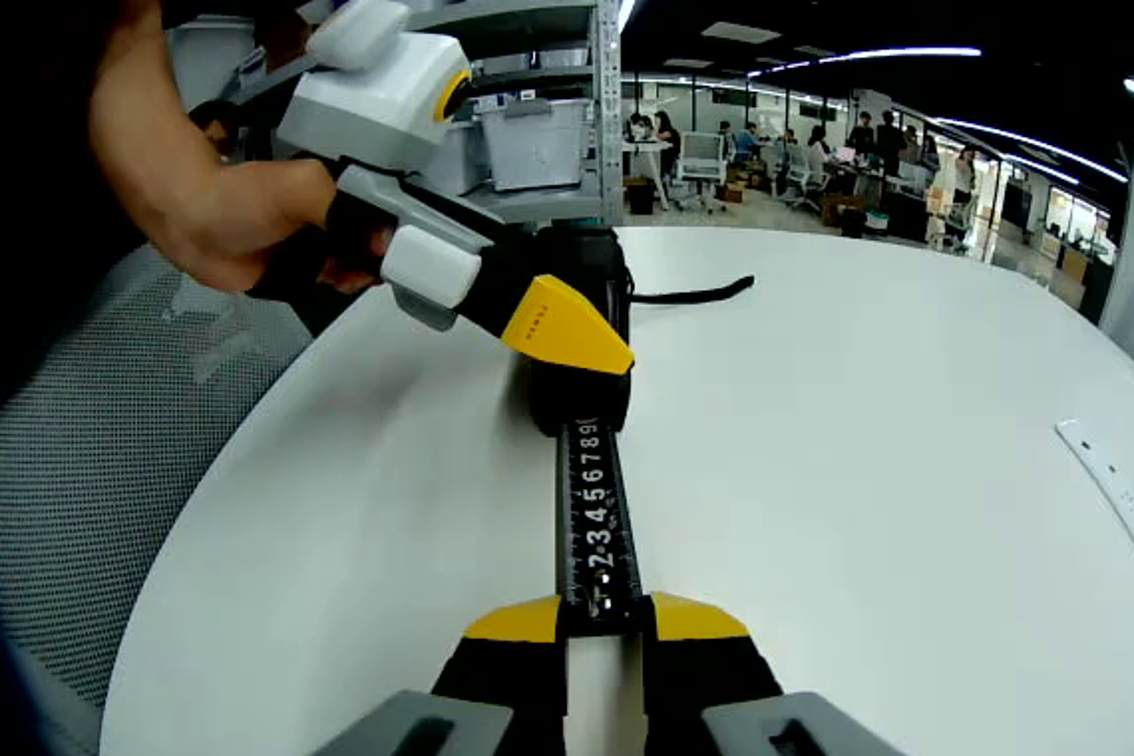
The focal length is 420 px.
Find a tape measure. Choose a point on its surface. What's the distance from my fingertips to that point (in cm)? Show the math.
Where the fingertips would meet: pixel (622, 589), depth ≈ 12.5 cm
Tape measure: pixel (599, 583), depth ≈ 11.8 cm
Forward = object depth - fingertip depth = 11.8 - 12.5 = -0.7 cm
Right of the fingertips ≈ -0.7 cm
Down from the fingertips ≈ -0.6 cm
Distance = sqrt(forward^2 + right^2 + down^2) = sqrt((-0.7)^2 + (-0.7)^2 + (-0.6)^2) = 1.2 cm
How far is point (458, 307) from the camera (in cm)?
14.5
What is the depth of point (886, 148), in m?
3.486
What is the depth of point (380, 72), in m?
0.105
